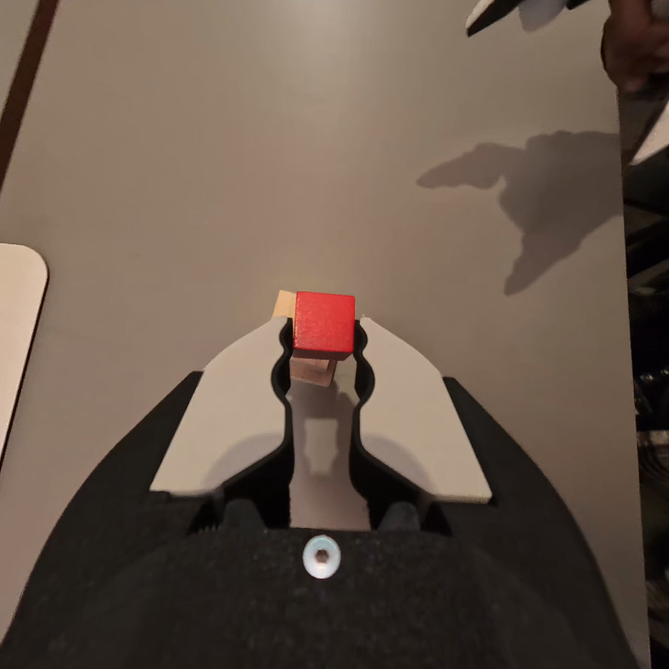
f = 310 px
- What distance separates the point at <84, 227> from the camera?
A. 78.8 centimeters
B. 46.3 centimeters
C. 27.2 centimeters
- C
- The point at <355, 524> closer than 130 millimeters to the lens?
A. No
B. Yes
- A
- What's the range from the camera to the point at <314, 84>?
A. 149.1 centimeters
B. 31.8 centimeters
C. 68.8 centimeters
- B
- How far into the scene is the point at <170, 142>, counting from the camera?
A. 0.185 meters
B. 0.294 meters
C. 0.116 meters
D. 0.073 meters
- B
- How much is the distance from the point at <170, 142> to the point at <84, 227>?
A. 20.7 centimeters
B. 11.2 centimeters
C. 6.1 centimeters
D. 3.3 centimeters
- B
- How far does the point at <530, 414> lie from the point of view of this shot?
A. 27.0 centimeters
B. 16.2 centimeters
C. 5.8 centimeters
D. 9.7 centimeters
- A
